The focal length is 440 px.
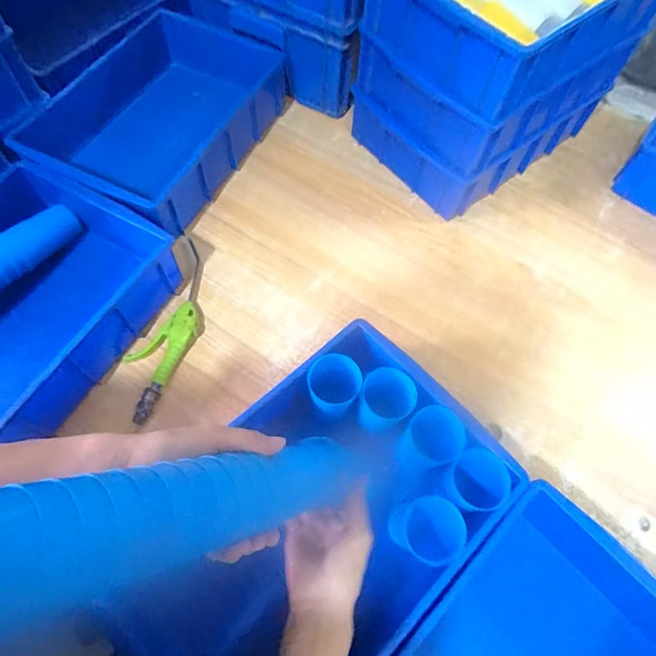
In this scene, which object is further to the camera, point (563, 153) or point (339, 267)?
point (563, 153)

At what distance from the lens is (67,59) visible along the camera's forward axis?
740 mm

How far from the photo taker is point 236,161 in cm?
75.1

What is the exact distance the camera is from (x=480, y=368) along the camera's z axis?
0.649 meters

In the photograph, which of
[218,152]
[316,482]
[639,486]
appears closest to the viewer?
[316,482]

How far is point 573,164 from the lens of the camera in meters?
0.814

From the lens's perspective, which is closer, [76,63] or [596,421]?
[596,421]

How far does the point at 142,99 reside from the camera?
0.807 meters

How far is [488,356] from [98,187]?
0.608 m

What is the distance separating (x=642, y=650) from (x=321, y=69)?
3.059 ft

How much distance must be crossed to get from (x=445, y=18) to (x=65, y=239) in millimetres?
591

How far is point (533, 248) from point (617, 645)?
0.543 meters

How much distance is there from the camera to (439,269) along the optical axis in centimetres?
72.6

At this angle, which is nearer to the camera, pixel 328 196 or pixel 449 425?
pixel 449 425

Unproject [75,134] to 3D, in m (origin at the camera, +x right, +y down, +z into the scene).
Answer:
(-0.428, -0.327, 0.747)

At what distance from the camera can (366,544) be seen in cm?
38.9

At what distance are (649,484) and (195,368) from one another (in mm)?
630

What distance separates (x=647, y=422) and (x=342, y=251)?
50.4cm

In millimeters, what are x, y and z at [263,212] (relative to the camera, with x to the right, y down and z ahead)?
(-107, -192, 736)

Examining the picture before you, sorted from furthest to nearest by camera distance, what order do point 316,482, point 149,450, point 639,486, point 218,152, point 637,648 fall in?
1. point 218,152
2. point 639,486
3. point 637,648
4. point 316,482
5. point 149,450

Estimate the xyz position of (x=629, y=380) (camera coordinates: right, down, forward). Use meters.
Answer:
(0.439, 0.076, 0.643)

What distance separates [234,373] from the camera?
2.068ft

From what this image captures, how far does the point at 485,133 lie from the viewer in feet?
1.944
